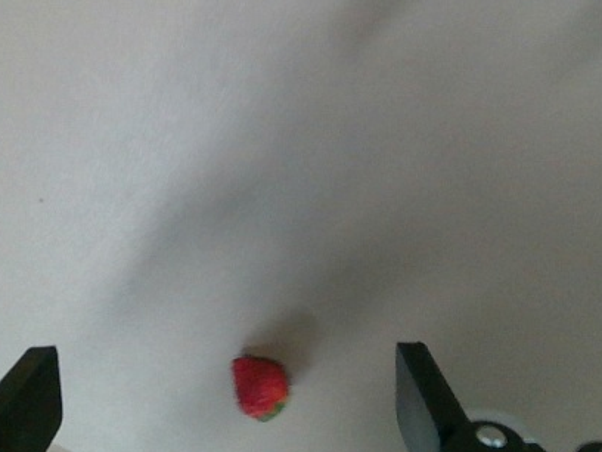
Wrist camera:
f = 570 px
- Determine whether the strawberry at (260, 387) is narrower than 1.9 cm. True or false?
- false
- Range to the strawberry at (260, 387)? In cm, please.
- About 32.8 cm from the camera.
